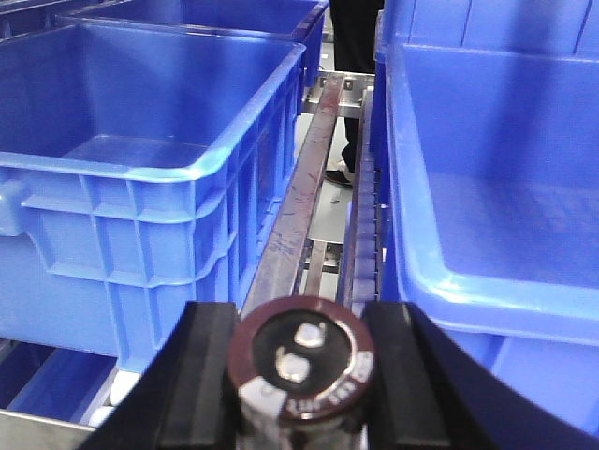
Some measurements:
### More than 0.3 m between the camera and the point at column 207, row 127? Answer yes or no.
yes

